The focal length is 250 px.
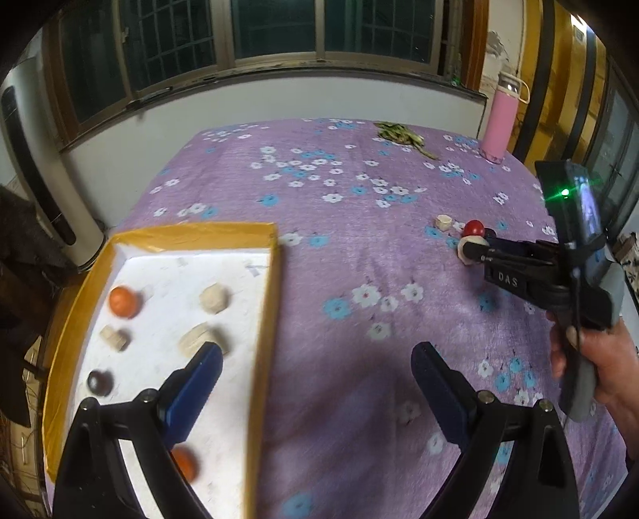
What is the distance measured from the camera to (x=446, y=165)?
1.292 ft

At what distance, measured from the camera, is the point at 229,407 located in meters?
0.161

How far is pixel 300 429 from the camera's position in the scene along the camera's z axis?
152 mm

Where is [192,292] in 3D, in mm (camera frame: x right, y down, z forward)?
(-125, 18, 226)

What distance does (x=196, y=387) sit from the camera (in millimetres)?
81

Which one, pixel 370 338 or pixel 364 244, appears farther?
pixel 364 244

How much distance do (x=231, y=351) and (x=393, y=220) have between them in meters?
0.231

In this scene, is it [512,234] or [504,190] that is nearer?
[512,234]

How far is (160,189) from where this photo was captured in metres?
0.347

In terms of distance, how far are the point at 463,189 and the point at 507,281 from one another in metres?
0.269

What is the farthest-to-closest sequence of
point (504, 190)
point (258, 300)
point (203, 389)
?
point (504, 190), point (258, 300), point (203, 389)

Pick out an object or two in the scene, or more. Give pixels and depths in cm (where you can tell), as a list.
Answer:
- yellow-edged tray [272, 304]: 19.1 cm
- dark fruit [100, 382]

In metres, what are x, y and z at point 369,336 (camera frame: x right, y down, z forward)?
(0.045, 0.051, 0.197)

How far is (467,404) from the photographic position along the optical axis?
0.204ft

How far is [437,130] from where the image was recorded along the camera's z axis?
0.516 meters

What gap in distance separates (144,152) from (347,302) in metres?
1.537

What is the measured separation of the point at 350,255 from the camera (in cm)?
25.2

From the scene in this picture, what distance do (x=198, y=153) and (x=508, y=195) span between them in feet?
2.056
